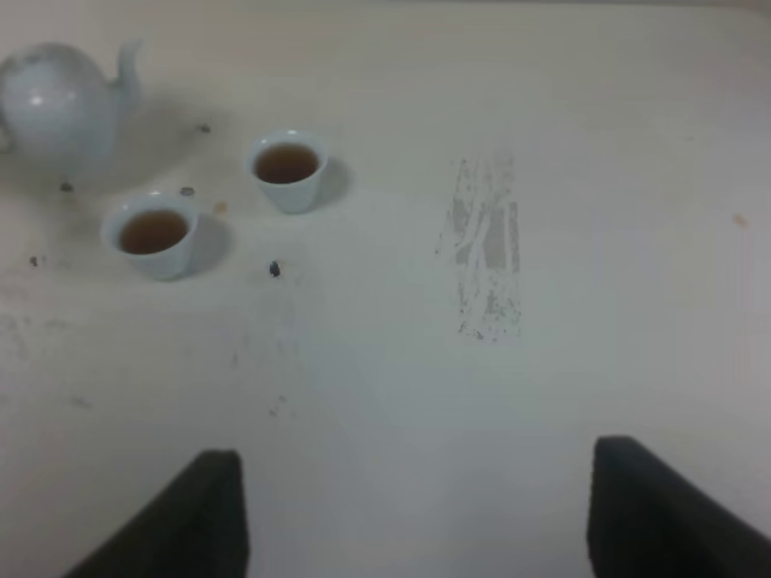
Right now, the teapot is 38.3cm from the gripper tips.
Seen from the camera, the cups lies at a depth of 47.3cm.
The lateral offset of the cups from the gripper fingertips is 14.4cm left.
